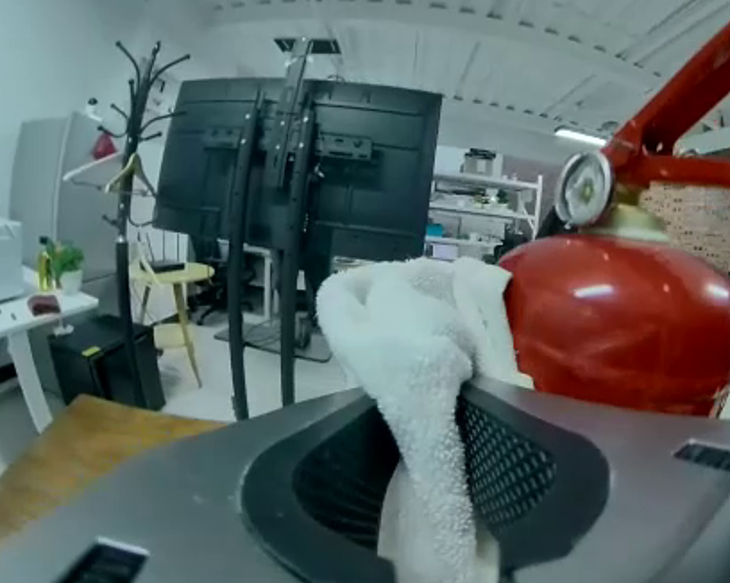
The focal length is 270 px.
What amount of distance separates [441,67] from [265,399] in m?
3.342

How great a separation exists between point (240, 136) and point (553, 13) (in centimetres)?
228.8

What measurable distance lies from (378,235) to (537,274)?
34.75 inches

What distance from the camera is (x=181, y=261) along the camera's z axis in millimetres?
1645

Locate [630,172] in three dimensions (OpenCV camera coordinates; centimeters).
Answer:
(11.4, -4.8, 7.4)

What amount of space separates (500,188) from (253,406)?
11.301 ft

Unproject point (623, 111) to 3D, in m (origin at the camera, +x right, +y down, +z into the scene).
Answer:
(2.992, -2.027, 1.800)

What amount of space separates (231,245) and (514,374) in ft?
3.210

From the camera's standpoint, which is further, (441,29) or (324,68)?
(324,68)

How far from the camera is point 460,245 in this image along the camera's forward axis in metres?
3.055

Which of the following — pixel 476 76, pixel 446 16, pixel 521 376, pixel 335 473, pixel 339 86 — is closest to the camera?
pixel 335 473

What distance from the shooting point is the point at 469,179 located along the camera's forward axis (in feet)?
9.728

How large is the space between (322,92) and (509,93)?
2.798 metres

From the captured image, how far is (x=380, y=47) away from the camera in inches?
78.60

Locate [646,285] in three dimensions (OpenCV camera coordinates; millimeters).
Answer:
(86, 2, 57)

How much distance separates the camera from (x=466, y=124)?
9.817 ft

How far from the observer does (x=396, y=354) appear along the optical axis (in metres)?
0.085

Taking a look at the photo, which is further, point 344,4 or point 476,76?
point 476,76

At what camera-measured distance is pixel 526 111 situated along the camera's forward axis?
2.590 metres

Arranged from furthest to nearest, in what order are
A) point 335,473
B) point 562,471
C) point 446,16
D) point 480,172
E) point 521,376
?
point 480,172, point 446,16, point 521,376, point 335,473, point 562,471

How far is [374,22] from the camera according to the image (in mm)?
1438

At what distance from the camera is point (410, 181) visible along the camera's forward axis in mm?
922
